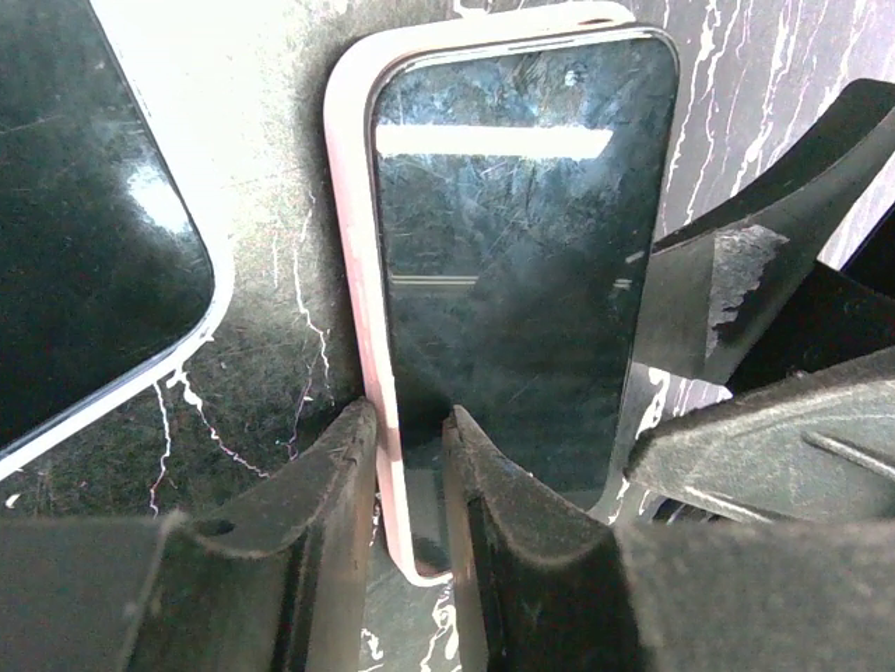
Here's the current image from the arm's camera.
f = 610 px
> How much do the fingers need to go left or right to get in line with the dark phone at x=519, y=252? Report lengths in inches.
right by 1.0 inches
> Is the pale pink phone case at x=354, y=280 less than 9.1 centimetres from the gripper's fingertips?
yes
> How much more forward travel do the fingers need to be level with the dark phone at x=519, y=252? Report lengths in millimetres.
approximately 19 millimetres
